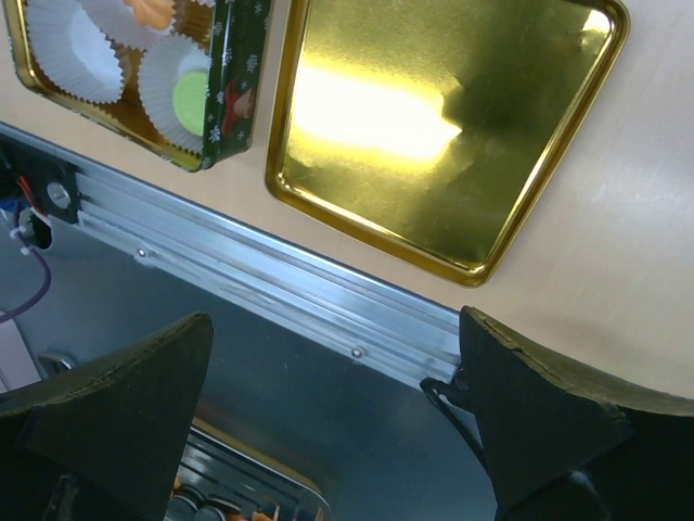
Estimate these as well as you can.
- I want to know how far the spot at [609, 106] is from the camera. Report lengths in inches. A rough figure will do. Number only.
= 9
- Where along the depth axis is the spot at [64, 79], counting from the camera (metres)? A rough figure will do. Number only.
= 0.32
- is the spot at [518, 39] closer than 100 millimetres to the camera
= No
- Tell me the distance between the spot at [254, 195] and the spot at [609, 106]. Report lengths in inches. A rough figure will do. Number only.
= 10
